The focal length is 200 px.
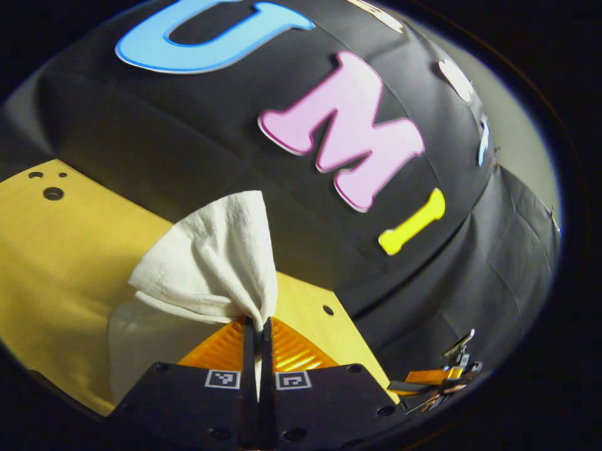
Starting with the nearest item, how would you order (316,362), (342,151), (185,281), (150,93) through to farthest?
(316,362), (185,281), (150,93), (342,151)

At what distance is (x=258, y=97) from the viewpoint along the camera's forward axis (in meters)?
0.24

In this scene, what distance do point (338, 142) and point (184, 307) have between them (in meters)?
0.35

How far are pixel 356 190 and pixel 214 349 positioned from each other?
401mm

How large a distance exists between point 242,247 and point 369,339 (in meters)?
0.88

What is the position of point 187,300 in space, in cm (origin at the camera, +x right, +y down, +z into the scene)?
(-7.1, 5.6, 10.6)

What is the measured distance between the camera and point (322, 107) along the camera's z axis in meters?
0.28

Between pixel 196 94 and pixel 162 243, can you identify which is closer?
pixel 162 243

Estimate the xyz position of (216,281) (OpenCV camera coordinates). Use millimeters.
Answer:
(-53, 41, 115)

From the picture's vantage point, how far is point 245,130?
10.84 inches

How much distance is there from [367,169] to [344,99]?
16.3cm

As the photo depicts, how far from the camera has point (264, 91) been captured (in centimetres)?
23.5

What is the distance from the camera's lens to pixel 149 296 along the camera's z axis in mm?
96

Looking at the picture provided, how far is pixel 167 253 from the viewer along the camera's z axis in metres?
0.10

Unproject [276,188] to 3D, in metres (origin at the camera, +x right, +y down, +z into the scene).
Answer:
(-0.044, -0.078, 0.369)

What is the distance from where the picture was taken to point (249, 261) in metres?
0.12

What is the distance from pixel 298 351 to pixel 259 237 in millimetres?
77

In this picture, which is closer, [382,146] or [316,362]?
[316,362]

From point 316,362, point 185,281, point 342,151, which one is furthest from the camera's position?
point 342,151

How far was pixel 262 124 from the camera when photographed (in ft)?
0.90

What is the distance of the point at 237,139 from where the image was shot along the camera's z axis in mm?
283

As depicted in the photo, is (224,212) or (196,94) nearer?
(224,212)
